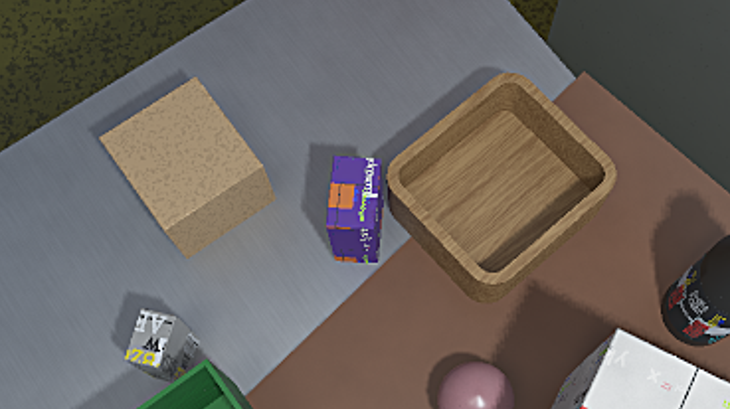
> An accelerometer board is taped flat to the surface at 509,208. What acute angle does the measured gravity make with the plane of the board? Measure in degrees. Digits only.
90
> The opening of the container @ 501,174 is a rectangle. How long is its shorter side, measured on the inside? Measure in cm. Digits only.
11.1
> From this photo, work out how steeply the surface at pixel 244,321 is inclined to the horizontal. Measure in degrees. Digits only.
0
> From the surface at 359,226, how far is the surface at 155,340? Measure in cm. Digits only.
16.3
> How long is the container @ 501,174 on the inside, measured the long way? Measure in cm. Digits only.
12.5
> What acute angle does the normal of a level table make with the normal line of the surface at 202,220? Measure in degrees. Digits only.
90
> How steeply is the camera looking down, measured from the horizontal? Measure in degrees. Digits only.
69
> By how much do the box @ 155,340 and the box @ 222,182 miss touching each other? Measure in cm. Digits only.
6.0
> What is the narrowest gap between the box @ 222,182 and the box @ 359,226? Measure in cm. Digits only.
5.4
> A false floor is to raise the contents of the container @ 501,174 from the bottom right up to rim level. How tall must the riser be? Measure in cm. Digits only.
4.8
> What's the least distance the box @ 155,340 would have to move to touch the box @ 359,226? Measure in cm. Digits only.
12.3
